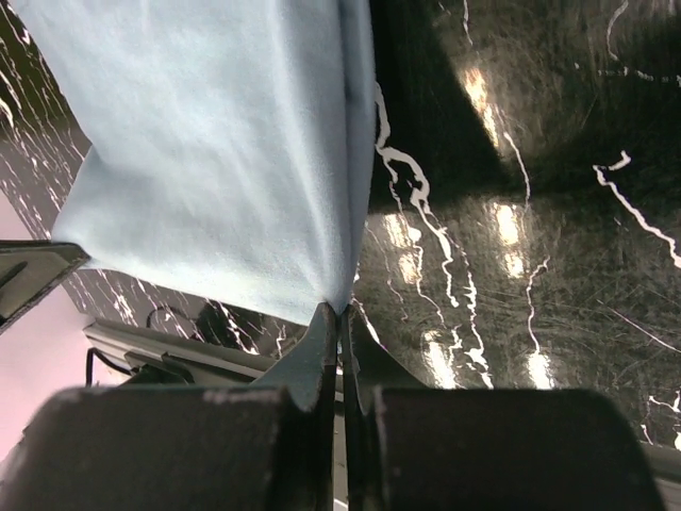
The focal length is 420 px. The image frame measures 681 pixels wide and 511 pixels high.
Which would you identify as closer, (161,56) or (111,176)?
(161,56)

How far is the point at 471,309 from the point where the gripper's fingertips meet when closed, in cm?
7.6

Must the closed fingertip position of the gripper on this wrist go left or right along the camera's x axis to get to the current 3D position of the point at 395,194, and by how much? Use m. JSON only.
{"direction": "right", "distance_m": 0.025}

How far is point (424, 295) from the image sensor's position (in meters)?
0.21

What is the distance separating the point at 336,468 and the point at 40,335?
811mm

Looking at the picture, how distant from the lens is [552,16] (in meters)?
0.12

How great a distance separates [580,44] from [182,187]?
0.20 m

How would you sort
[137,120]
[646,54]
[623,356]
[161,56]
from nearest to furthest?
[646,54], [623,356], [161,56], [137,120]

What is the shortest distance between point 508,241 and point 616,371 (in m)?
0.07

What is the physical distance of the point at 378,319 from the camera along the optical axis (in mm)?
239

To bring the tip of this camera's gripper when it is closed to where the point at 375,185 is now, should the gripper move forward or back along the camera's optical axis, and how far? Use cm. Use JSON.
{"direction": "forward", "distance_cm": 4.5}

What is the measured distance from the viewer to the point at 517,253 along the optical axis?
16.7cm

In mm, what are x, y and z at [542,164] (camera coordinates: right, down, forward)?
(69, -34, 146)

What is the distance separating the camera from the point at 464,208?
0.565 feet

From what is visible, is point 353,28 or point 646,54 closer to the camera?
point 646,54

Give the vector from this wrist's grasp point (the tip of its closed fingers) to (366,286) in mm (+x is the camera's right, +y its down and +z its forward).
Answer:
(14, -5, 83)

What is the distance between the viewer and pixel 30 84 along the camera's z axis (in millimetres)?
385

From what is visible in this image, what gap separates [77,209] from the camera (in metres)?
0.28

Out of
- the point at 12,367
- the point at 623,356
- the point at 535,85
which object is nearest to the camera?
the point at 535,85

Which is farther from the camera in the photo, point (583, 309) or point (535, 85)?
point (583, 309)

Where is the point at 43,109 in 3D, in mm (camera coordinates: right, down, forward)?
(-289, -144, 394)

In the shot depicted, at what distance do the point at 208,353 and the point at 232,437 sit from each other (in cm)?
42.8

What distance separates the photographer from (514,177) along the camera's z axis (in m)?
0.15

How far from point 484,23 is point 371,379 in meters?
0.12

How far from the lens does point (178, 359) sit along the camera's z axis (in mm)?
499

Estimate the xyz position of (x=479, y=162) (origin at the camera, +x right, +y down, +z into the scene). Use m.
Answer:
(0.052, -0.037, 0.159)

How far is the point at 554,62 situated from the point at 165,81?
0.19 metres
